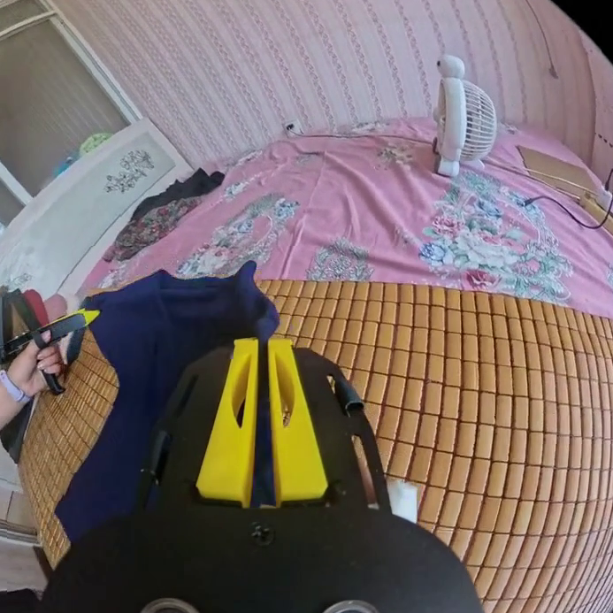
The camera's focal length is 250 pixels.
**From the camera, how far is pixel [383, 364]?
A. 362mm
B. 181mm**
A.

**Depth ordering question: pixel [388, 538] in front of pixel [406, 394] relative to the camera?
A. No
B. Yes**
B.

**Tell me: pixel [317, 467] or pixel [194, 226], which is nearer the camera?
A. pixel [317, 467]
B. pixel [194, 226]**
A.

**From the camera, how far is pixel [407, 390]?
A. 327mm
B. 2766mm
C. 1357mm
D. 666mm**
A.

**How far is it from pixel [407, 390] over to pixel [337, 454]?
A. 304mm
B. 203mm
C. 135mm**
A.

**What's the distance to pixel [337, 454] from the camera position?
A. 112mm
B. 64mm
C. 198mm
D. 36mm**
B.

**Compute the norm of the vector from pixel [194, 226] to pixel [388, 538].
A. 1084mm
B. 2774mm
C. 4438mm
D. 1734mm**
A.

